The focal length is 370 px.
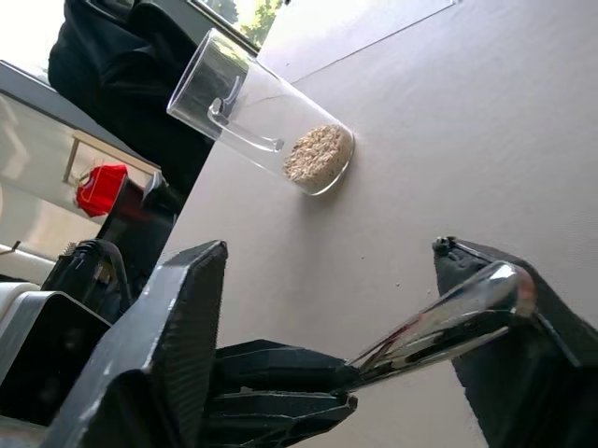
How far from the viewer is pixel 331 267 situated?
241mm

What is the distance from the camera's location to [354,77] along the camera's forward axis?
321 millimetres

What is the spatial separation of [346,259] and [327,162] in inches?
3.12

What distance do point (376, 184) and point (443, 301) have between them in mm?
174

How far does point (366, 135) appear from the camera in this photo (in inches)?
10.70

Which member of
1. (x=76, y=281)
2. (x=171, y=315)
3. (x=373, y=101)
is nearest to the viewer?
(x=171, y=315)

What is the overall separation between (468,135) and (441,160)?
1.8 centimetres

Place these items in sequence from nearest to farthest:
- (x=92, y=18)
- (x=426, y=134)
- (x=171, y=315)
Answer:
(x=171, y=315) < (x=426, y=134) < (x=92, y=18)

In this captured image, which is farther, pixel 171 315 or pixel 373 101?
pixel 373 101

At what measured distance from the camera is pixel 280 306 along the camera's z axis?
268 mm

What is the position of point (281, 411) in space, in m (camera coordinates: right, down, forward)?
(-0.003, 0.045, 0.092)

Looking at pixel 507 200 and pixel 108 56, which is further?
pixel 108 56

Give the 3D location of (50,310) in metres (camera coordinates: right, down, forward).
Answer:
(-0.079, 0.027, 0.120)

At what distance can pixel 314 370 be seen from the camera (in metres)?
0.093

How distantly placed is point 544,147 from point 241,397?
0.522 ft

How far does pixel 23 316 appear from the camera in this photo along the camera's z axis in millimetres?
116

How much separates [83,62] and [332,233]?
89.5 centimetres

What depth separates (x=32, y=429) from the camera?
113mm

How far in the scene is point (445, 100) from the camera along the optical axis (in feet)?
0.725

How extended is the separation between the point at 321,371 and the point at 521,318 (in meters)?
0.048

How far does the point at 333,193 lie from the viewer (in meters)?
0.275

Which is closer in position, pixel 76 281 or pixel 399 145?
pixel 76 281

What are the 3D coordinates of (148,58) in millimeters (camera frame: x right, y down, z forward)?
(-337, -390, 851)
